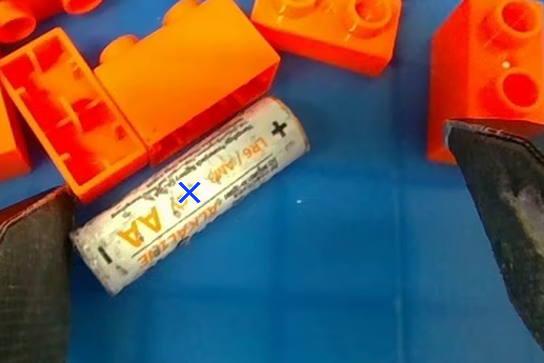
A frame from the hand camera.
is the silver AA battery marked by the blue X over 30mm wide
No
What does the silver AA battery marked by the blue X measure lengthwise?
50mm
